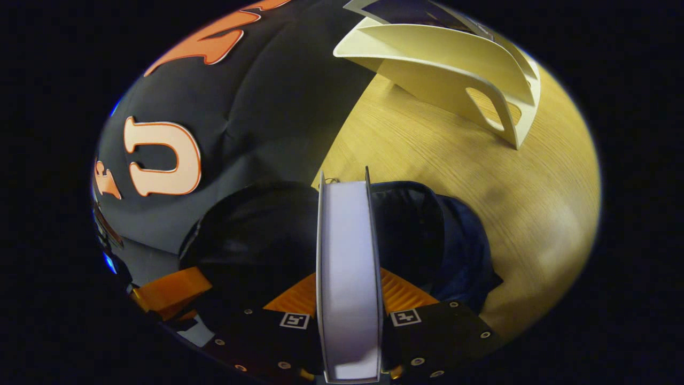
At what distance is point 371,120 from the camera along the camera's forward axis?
364mm

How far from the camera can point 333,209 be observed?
138 millimetres

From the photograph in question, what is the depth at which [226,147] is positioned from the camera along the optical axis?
0.339m

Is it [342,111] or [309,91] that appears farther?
[342,111]

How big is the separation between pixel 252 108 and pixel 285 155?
195 millimetres

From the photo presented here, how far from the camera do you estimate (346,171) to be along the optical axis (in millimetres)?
438

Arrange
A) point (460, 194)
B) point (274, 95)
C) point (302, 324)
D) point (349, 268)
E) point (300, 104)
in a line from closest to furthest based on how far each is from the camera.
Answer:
point (302, 324), point (349, 268), point (460, 194), point (274, 95), point (300, 104)

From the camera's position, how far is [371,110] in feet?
1.202

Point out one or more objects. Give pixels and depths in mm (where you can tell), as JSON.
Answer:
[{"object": "shelf", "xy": [454, 59]}, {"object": "white-edged book", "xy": [347, 256], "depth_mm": 114}]

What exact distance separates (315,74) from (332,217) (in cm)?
38.5

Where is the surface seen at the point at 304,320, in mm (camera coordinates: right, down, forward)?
(-19, 70, 63)

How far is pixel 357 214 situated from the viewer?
0.134 m

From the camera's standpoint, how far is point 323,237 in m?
0.124

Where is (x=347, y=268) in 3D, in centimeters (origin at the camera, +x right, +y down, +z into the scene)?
(0.3, 5.5, 10.8)

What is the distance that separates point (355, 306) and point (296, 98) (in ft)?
1.441

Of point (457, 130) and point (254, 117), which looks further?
point (254, 117)

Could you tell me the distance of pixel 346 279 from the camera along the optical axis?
103 millimetres

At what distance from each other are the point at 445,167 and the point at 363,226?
6.77 inches
